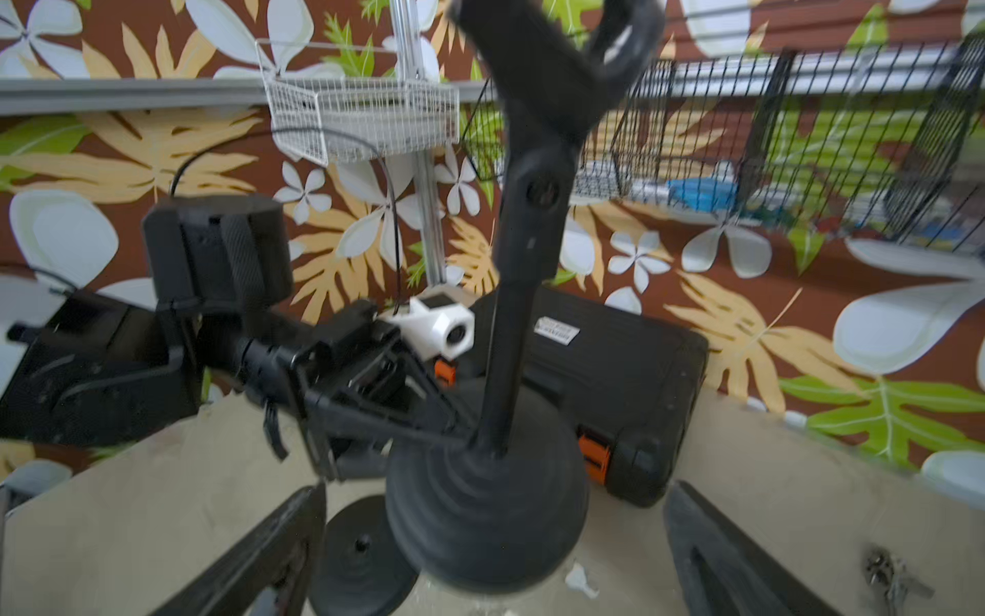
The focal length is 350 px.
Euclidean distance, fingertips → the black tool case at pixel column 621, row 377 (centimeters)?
38.6
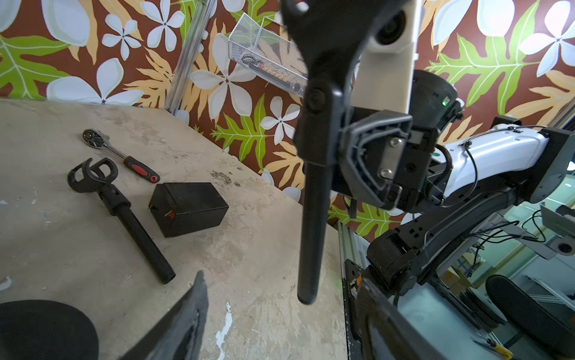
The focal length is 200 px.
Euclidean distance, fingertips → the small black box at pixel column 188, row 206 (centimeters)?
26.3
